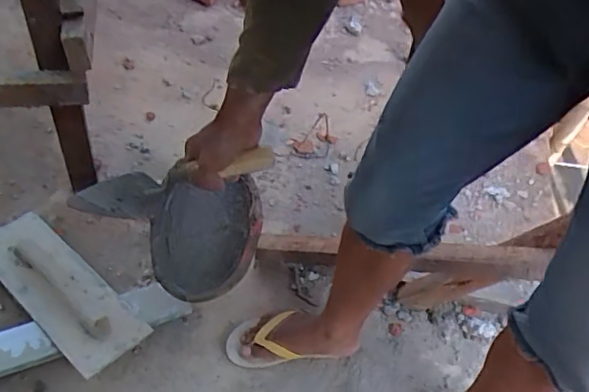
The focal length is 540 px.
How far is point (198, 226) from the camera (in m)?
0.904
